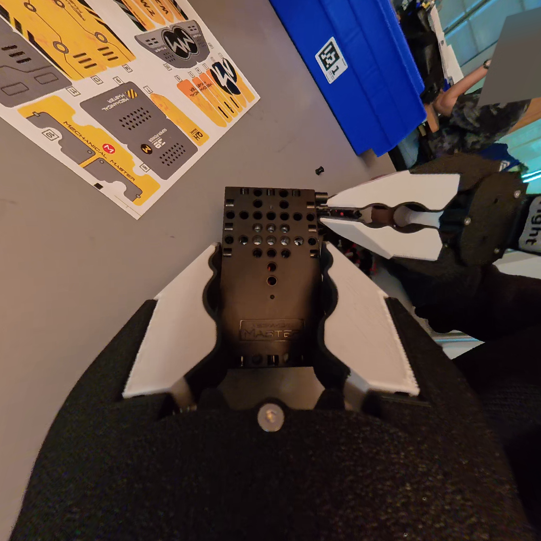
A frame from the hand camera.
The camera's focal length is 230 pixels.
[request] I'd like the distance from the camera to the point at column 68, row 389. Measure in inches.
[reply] 3.6 inches
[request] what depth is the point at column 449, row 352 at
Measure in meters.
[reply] 1.263 meters
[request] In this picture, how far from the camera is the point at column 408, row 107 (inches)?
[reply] 12.4 inches
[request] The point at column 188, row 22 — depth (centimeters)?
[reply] 19.0 centimeters
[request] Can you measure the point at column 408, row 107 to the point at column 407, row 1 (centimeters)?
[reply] 561.7 centimeters
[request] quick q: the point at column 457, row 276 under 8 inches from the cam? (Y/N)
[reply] N
